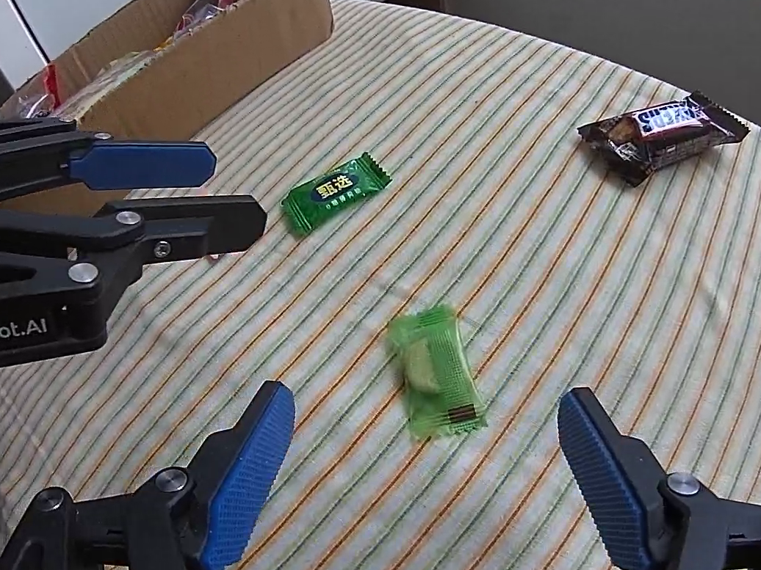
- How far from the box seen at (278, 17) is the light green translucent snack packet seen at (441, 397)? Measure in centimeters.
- I get 23.8 cm.
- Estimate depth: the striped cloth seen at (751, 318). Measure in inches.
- 5.8 in.
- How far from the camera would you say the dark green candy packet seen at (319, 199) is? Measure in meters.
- 0.195 m or so.
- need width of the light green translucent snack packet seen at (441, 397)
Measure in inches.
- It's about 0.9 in across.
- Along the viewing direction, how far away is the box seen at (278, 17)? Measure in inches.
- Maybe 9.3 in.
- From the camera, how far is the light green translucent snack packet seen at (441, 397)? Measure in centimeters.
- 14.6 cm, roughly.
